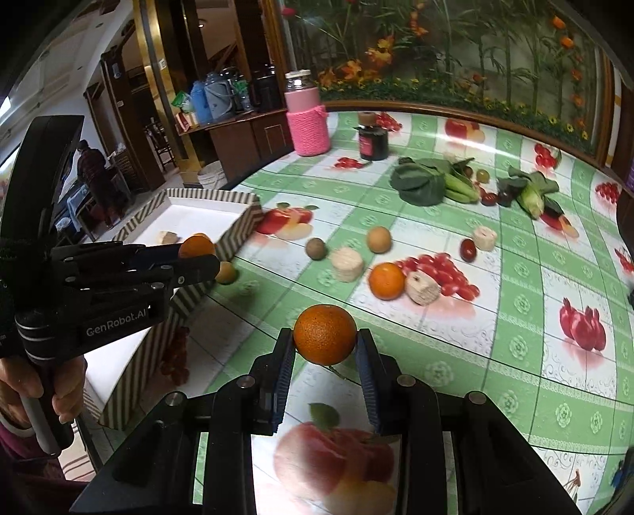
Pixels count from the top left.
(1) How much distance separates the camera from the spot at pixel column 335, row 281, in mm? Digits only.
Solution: 232
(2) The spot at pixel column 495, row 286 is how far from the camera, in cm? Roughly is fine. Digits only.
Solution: 20
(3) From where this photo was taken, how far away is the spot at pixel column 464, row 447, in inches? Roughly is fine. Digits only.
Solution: 2
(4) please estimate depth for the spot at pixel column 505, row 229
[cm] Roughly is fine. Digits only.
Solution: 25
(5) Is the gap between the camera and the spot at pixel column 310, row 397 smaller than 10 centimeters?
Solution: nope
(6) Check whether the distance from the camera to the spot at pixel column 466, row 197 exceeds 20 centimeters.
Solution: yep
